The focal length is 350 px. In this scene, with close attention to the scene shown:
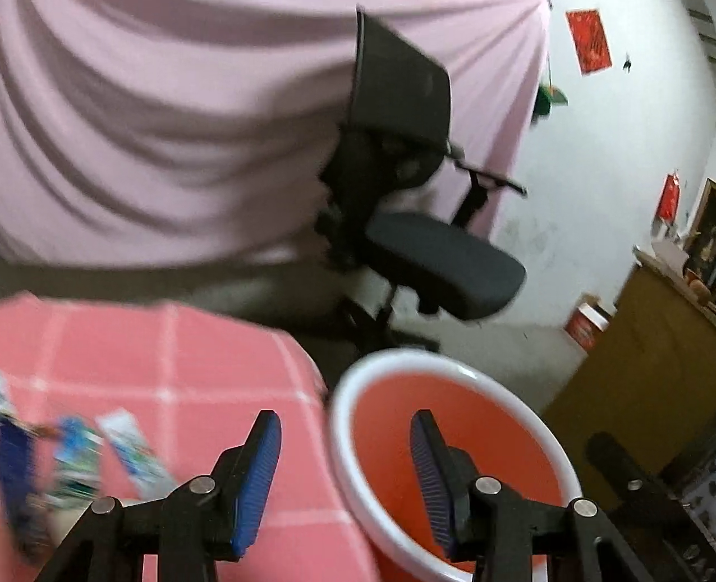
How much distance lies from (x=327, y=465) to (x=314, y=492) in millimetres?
27

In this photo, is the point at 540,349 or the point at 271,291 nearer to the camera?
the point at 271,291

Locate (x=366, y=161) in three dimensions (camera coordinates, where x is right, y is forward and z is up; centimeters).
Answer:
(1.6, 56.9, 22.5)

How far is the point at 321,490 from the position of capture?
0.642 ft

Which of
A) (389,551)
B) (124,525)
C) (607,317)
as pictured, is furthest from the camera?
(607,317)

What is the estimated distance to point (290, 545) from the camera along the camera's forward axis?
0.498ft

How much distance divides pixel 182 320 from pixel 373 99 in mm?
604

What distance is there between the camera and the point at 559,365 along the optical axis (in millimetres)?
1630

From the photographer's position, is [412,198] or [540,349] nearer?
[412,198]

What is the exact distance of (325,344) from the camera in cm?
117.3

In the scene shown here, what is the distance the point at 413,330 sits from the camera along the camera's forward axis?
1400 millimetres

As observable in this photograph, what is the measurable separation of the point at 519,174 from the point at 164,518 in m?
1.515

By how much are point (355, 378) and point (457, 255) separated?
48.7 cm

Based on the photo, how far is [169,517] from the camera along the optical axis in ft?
0.175

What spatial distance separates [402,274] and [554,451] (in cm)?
38.7

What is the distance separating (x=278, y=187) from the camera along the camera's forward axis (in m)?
0.920

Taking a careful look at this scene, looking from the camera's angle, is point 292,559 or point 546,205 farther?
point 546,205

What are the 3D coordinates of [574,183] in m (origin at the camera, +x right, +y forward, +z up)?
(1.073, 1.418, 0.564)

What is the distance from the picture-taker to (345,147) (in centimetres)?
64.7

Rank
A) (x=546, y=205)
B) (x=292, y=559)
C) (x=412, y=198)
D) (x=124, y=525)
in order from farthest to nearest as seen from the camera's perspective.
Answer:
(x=546, y=205) → (x=412, y=198) → (x=292, y=559) → (x=124, y=525)

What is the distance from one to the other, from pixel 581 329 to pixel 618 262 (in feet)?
2.079

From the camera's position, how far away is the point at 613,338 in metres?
0.709

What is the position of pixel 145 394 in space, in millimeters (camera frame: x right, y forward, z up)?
(-153, 206, -71)
